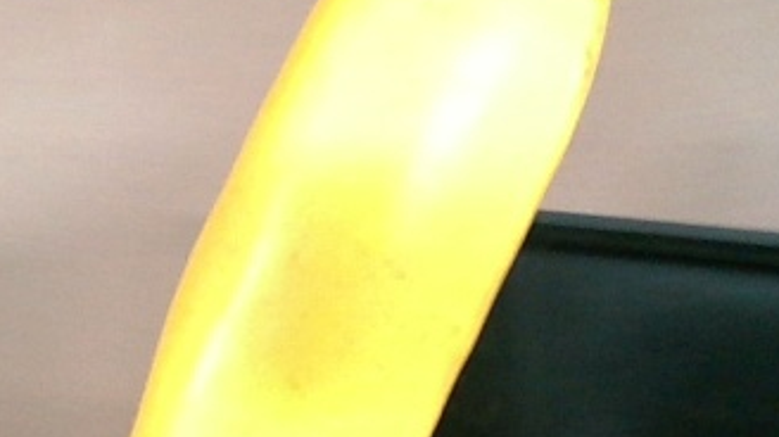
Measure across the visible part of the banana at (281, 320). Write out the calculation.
Real size ≈ 3.7 cm
Edge pixels: (179, 287), (457, 377)
Apparent size = √((457 − 179)² + (377 − 287)²) = 292 px
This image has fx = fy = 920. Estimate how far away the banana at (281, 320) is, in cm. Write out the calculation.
Depth = focal length × real size / apparent size = 920 × 3.7 / 292 = 11.7 cm
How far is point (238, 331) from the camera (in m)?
0.111
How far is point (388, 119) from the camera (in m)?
0.107
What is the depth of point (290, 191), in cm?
10.9
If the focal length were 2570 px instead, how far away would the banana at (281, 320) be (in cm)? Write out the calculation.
Depth = focal length × real size / apparent size = 2570 × 3.7 / 292 = 32.6 cm
